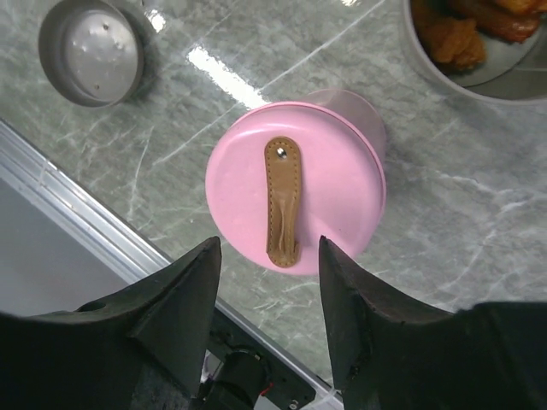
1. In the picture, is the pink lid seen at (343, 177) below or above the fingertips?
The pink lid seen at (343, 177) appears above the fingertips in the picture.
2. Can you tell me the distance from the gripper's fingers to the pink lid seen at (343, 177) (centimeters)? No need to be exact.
roughly 6 cm
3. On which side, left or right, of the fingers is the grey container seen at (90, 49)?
The answer is left.
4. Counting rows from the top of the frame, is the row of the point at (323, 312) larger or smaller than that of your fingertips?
The row number is larger for the point at (323, 312).
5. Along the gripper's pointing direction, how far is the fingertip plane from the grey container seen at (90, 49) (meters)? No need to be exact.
0.29 m forward.
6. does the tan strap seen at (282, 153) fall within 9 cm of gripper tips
Yes.
